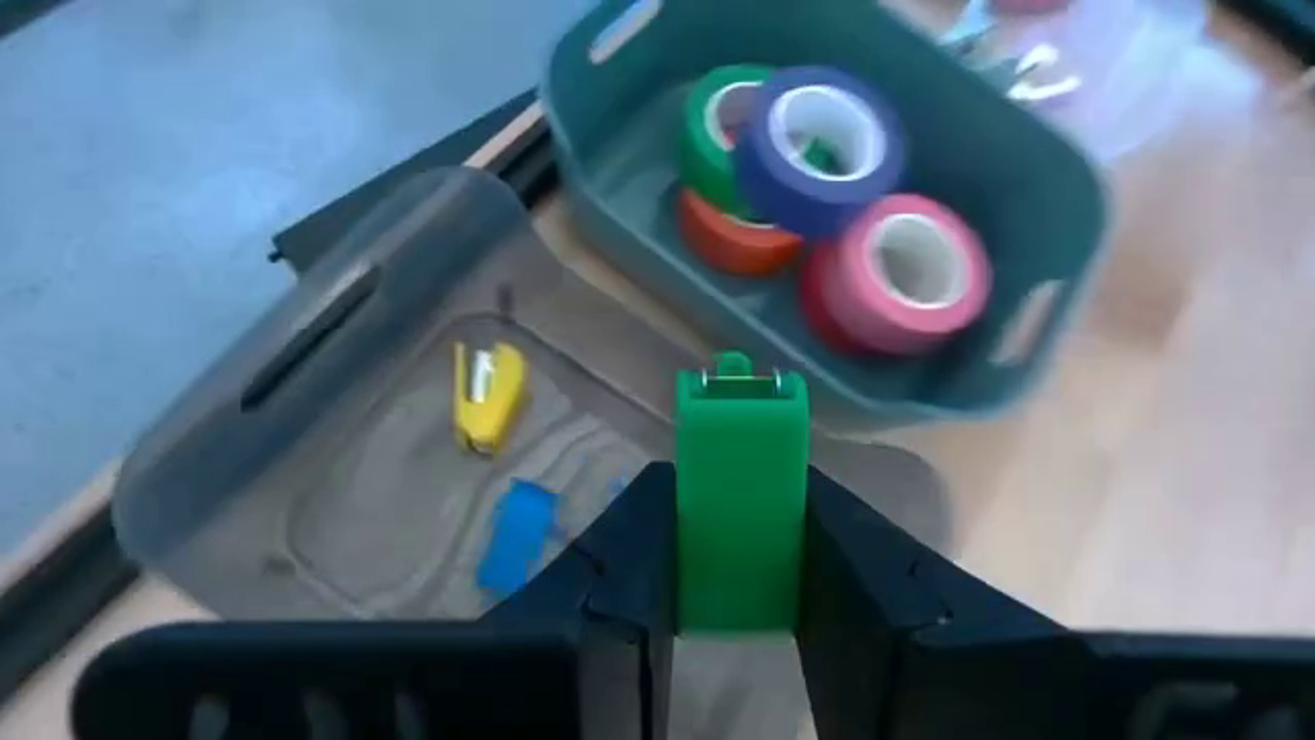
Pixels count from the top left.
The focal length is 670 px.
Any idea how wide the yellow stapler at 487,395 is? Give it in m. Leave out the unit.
0.026
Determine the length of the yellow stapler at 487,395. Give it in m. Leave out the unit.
0.040
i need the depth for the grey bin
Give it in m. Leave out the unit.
0.237
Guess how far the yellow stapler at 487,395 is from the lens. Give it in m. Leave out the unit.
0.248
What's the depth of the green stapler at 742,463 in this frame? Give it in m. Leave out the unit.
0.088
